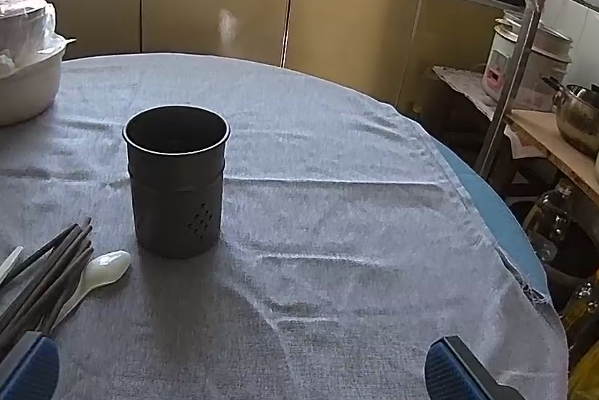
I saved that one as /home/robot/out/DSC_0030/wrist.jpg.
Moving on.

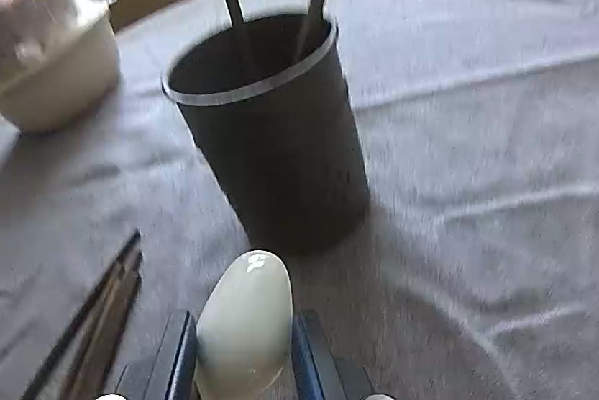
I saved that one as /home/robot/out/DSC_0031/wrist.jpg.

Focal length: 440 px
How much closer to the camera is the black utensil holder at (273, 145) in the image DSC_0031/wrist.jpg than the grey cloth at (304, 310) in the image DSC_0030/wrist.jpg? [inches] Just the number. 6.0
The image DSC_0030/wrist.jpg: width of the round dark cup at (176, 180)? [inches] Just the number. 2.8
